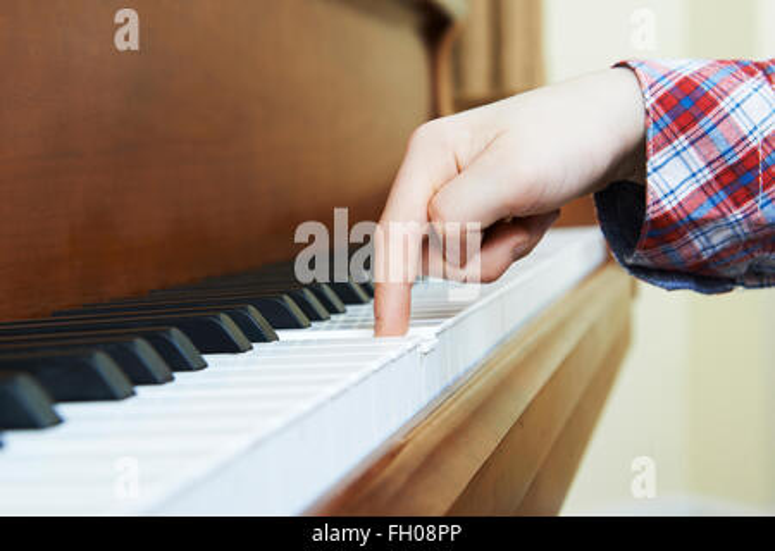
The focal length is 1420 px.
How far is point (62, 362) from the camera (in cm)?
42.0
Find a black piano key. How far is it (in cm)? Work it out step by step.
Position in the image: (231, 310)
Endpoints: (55, 315), (267, 324)
Apparent size = sqrt((267 - 55)^2 + (324 - 315)^2) = 212 px
Real size: about 7.5 cm
Distance = focal length * real size / apparent size = 1420 * 7.5 / 212 = 50.2 cm
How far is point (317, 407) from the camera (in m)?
0.391
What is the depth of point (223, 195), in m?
0.705
